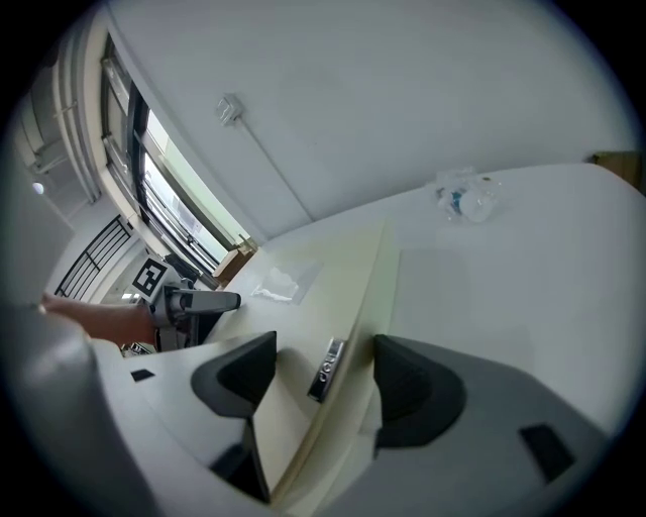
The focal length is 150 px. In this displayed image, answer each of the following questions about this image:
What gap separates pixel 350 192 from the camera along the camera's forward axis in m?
0.450

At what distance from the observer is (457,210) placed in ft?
0.550

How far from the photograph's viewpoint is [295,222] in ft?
2.013

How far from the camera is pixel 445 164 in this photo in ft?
0.965

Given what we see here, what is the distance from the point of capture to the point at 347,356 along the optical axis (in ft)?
0.240

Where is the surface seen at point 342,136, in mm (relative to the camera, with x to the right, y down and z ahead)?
(50, -324, 344)

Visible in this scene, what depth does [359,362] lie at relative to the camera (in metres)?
0.079

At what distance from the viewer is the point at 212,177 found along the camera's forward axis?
551mm

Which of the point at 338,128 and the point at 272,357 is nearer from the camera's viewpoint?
the point at 272,357

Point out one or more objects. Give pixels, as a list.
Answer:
- board (302, 302)
- wrapper (465, 197)

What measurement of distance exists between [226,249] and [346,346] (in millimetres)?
1886

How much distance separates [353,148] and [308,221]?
311 mm

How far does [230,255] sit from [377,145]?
0.837 m

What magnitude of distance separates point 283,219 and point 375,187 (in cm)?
39.0

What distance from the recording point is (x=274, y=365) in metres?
0.086

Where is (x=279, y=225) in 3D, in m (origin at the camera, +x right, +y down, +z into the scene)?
(-0.197, -0.141, 0.648)

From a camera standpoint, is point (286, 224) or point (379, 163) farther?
point (286, 224)

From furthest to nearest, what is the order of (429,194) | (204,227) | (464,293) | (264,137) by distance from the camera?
(204,227) > (264,137) > (429,194) > (464,293)
